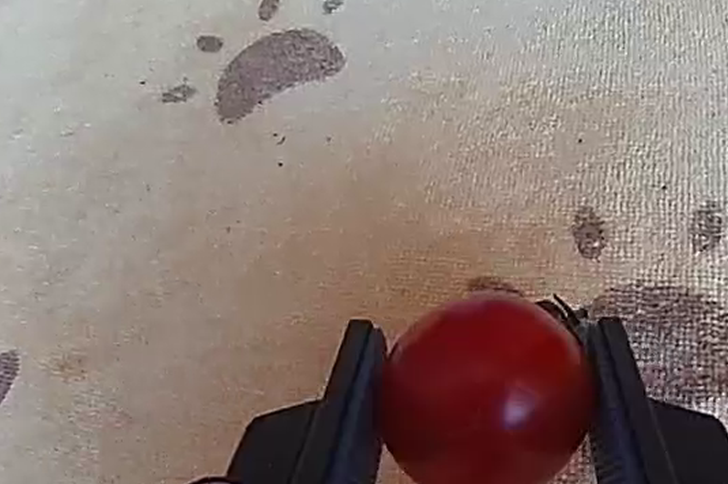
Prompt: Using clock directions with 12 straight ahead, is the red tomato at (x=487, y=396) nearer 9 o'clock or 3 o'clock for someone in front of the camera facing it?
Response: 9 o'clock

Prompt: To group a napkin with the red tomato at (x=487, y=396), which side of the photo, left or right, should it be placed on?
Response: right

